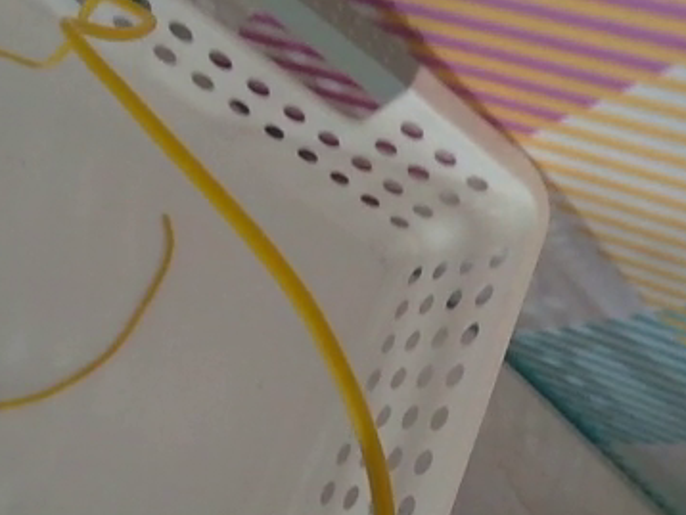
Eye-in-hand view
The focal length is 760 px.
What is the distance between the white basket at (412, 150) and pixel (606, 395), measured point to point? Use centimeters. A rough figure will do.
16 centimeters
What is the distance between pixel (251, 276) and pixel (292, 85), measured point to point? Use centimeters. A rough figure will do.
7 centimeters
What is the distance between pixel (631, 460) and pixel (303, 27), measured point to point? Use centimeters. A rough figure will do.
28 centimeters
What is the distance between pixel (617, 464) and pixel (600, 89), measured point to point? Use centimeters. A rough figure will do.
24 centimeters
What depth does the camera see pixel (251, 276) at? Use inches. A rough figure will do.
11 inches
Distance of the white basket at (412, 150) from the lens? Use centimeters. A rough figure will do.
25 centimeters
